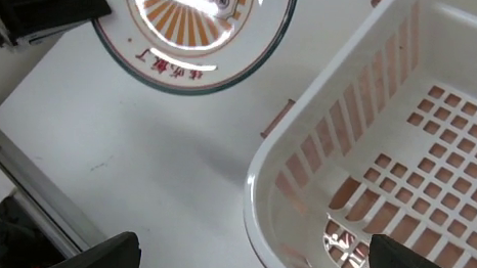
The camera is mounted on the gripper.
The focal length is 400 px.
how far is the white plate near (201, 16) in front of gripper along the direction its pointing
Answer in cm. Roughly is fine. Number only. 27
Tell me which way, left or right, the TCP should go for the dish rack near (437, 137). right
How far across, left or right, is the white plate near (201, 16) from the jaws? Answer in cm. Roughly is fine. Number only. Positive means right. -6
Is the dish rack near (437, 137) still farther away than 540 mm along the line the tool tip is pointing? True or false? False.
